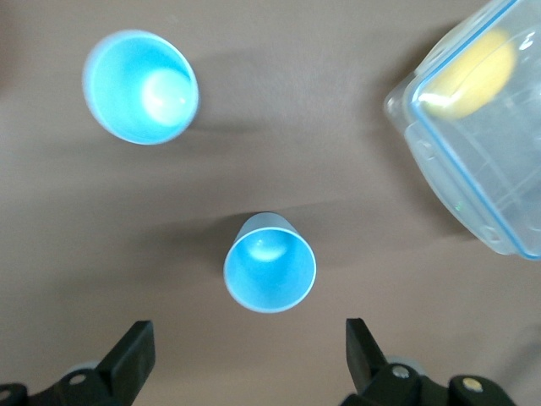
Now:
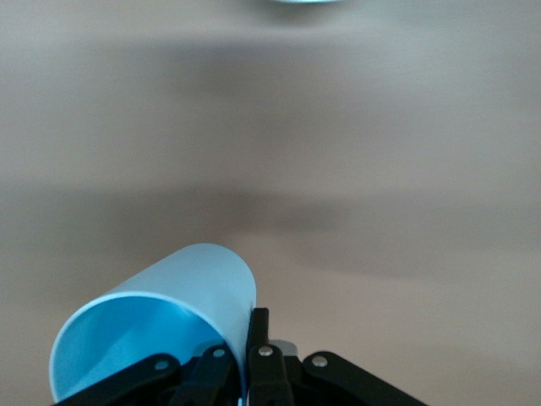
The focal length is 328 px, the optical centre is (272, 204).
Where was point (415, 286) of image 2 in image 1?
hidden
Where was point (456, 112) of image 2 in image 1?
[281, 178]
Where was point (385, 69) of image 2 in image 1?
[229, 160]
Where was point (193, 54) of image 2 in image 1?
[103, 168]
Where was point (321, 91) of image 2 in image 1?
[192, 179]
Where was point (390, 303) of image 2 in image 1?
[281, 319]
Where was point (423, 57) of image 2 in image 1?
[250, 150]
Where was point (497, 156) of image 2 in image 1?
[315, 200]
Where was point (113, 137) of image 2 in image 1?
[50, 232]
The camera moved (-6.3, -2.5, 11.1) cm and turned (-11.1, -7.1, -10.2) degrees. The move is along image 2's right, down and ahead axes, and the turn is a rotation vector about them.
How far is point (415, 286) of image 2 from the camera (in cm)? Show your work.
In image 1: hidden, so can't triangulate
Depth by eye ≈ 27.9 cm
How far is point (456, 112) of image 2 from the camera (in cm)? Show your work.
In image 1: (281, 178)
Lens distortion: small
Corrected for the turn = (281, 178) rotated by (11.1, 7.1, 10.2) degrees = (334, 118)
Parallax in x = 334 - 456 = -122 px
Pixels from centre = 334 - 272 = 62 px
Depth = (focal length · move right - pixels from centre · move ahead) / parallax = (328 · (-6.3) - 62 · 11.1) / (-122) = (-2066.4 - 688.2) / (-122) = -2754.6 / (-122) = 22.6 cm
